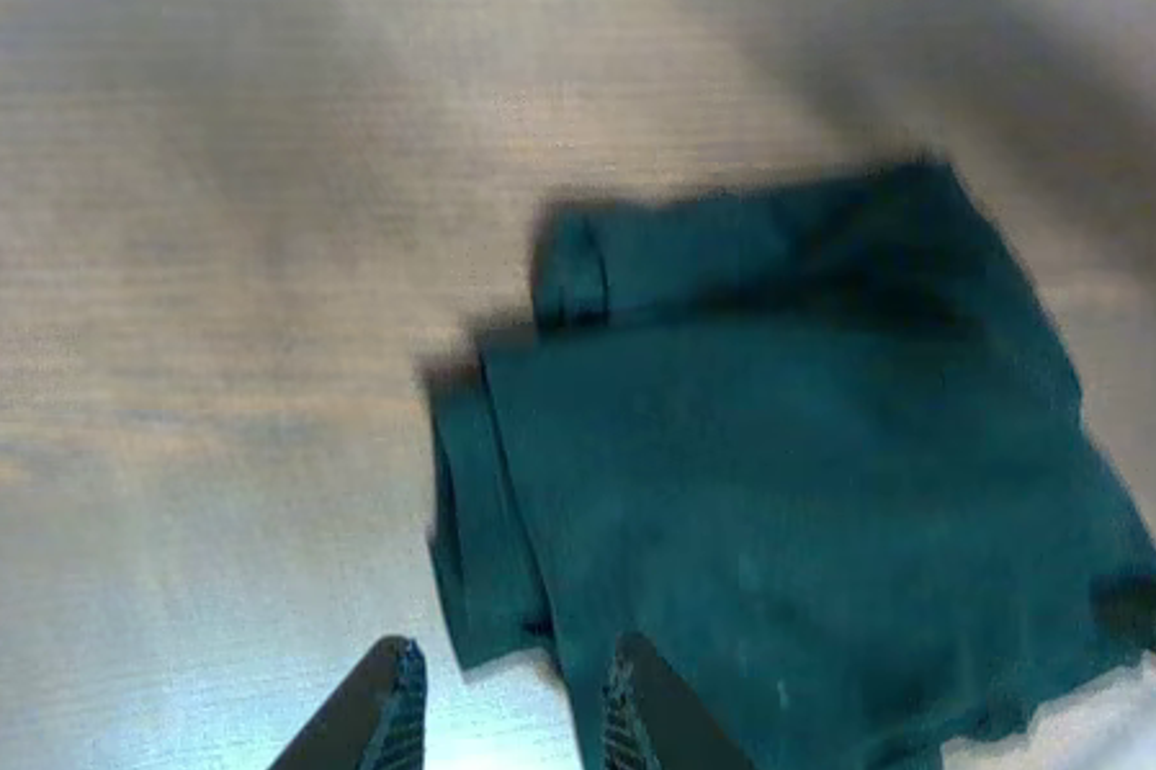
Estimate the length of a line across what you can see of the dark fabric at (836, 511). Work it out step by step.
Actual span ≈ 29.4 cm
Endpoints: (435, 569), (1113, 472)
Span in pixels = sqrt((1113 - 435)^2 + (569 - 472)^2) = 685 px
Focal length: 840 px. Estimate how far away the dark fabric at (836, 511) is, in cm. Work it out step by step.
Distance from the camera = focal length * actual span / span in pixels = 840 * 29.4 / 685 = 36.1 cm
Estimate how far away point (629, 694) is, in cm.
7.8
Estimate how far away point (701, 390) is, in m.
0.34
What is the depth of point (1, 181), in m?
0.31
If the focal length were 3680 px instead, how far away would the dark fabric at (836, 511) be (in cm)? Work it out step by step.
Distance from the camera = focal length * actual span / span in pixels = 3680 * 29.4 / 685 = 157.9 cm
